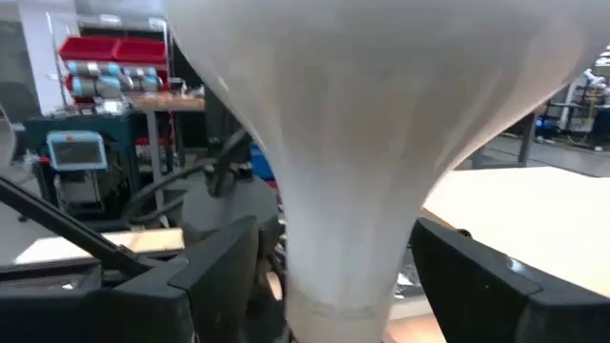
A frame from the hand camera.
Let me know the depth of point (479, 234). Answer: 23.9 inches
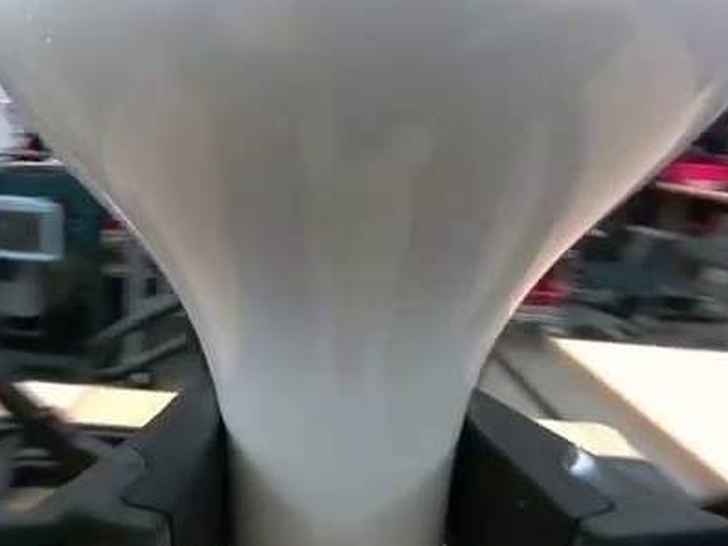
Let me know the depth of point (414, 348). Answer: 2.8 inches
